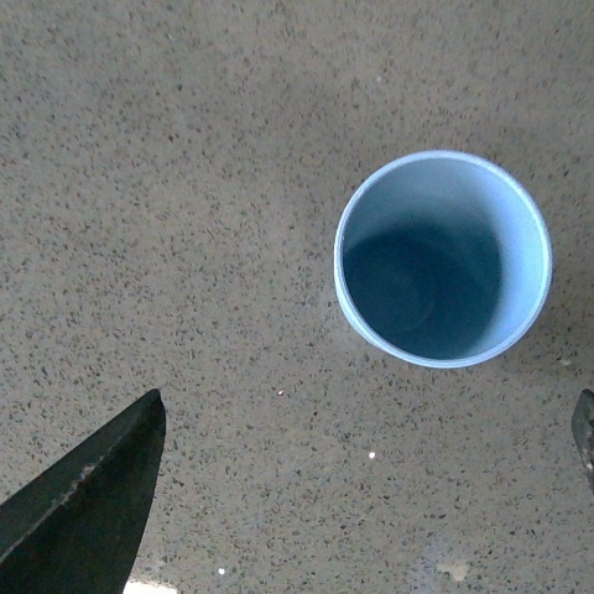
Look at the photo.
Does reaching the blue cup located at (x=460, y=235) mean moving the hand left or right? Right
remaining fingertip advance to the blue cup located at (x=460, y=235)? 5.3 inches
